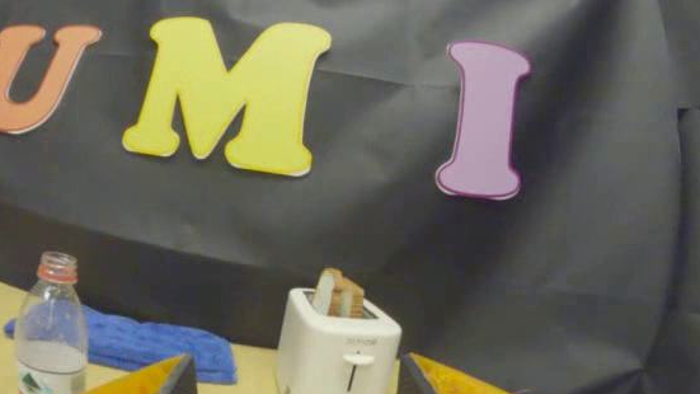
what's the gap in depth from the bottle seen at (51,336) to the point at (5,151)
(Unit: m)
=> 0.407 meters.
how far is the white toaster seen at (337,355) from the point at (366,203) in real life
(Unit: m)
=> 0.304 meters.
Is the white toaster seen at (337,355) more than 0.86 meters from where the picture was taken?
=> No.
Camera-to-point at (314,193) range? (Unit: m)
=> 0.679 meters.
i need the depth for the point at (330,296)
(Unit: m)
=> 0.555 meters.
Could you estimate how far the point at (366,203) is from the camera? (Unit: m)
=> 0.677 meters.
Work out how far the point at (357,46) is from the camera's viewpoint. (Unit: m)
=> 0.693 meters.
